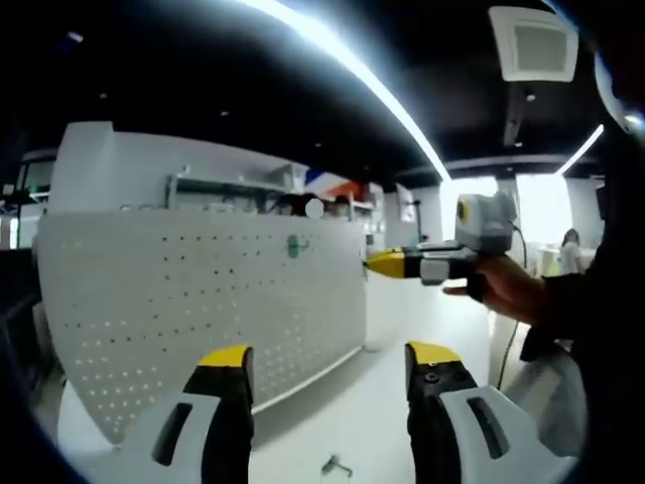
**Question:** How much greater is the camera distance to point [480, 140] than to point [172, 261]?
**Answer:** 2.78 metres

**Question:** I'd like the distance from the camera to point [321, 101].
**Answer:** 2.29 metres

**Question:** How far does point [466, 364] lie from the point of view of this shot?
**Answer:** 0.40 metres

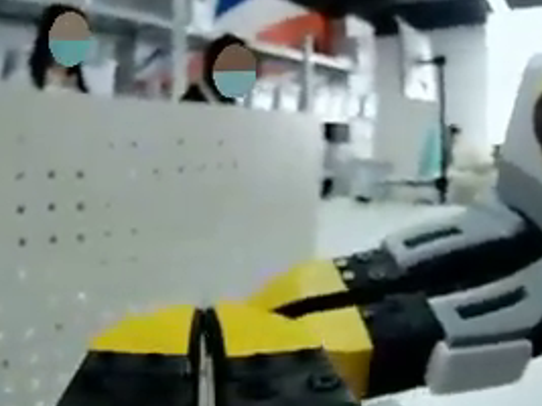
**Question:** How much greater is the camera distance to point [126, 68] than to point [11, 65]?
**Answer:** 1.13 metres

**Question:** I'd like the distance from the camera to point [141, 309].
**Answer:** 0.38 metres

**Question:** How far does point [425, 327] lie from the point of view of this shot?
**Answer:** 0.12 metres

